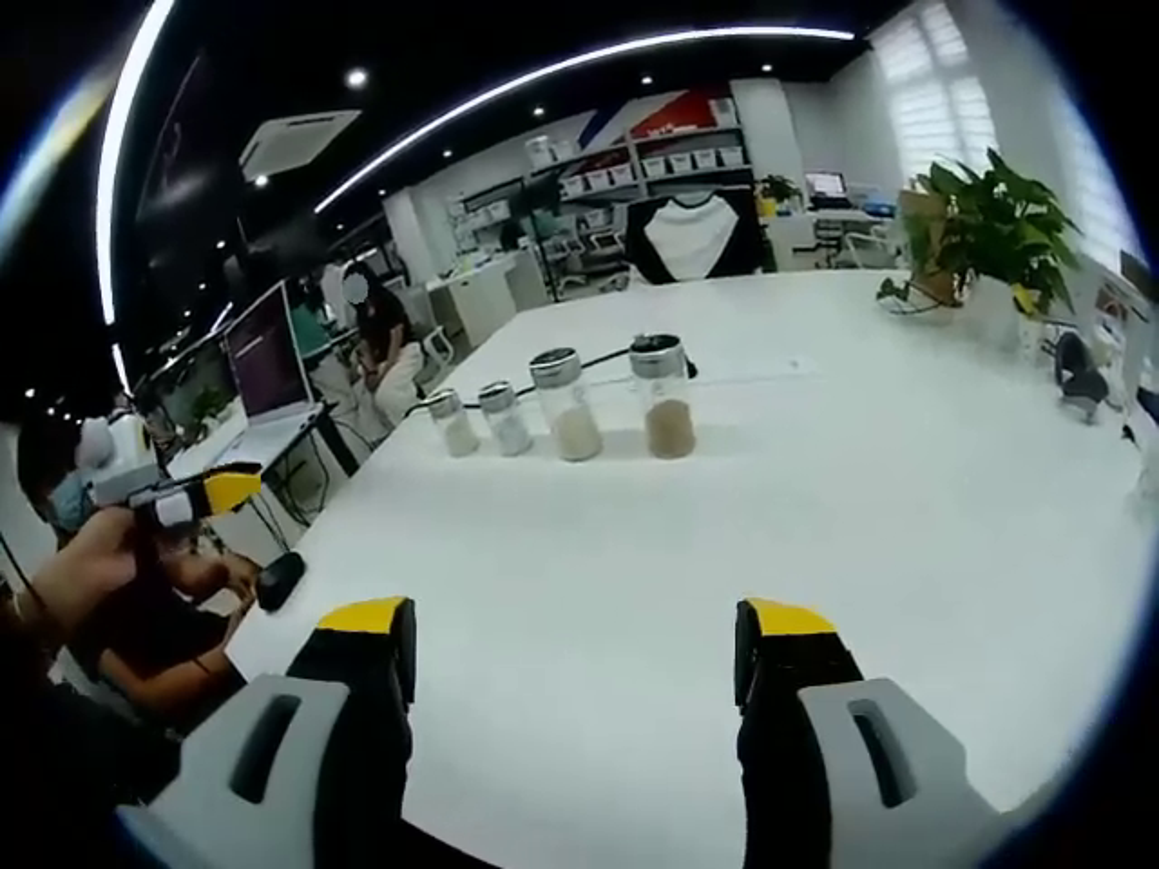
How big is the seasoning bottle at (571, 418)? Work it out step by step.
True span ≈ 12.9 cm
Endpoints: (549, 350), (585, 458)
Span in the image = √((585 − 549)² + (458 − 350)²) = 114 px
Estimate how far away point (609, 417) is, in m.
0.507
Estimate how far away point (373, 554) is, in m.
0.398
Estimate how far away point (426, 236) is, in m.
5.216
